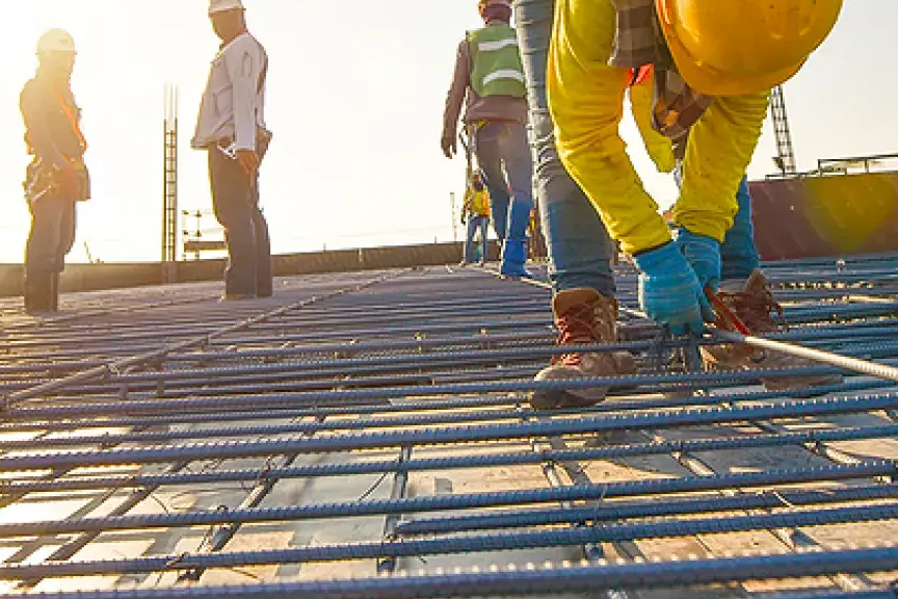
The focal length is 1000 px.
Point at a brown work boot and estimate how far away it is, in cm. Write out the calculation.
Position in the image: (759, 324)
Edges: (724, 285), (786, 391)
Size in pixels = √((786 − 724)² + (391 − 285)²) = 123 px
Real size ≈ 17.9 cm
Depth = focal length × real size ÷ size in pixels = 1000 × 17.9 ÷ 123 = 145.5 cm
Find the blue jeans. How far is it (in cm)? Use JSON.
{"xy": [566, 194], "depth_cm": 148.6}
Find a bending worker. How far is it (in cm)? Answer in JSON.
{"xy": [684, 69], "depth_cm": 123.5}
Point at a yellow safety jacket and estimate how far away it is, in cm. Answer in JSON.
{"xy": [584, 33], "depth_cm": 131.9}
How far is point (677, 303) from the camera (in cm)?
129.6
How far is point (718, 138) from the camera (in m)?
1.45
